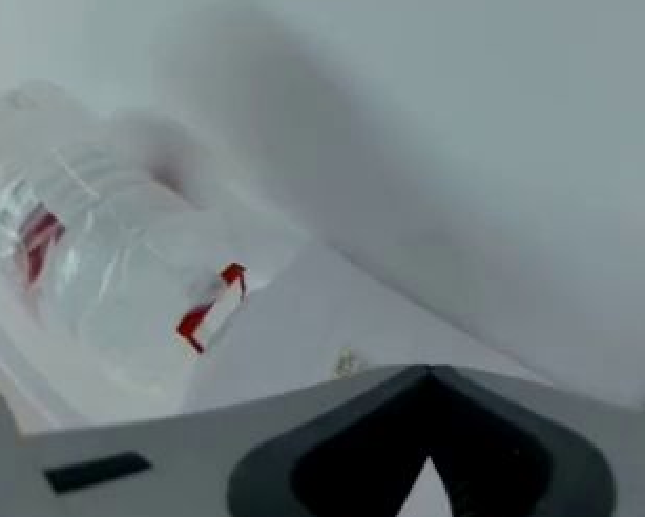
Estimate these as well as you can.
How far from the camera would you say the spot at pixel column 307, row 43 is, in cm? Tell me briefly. About 30.8 cm.
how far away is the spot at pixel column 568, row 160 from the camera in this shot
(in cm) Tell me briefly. About 26.2 cm from the camera.
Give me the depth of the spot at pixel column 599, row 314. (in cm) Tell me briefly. Approximately 33.7 cm.
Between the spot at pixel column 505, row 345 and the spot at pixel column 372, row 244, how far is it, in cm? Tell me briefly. ~25.2 cm
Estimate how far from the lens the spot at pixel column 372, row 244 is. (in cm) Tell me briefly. Roughly 40.8 cm from the viewpoint.
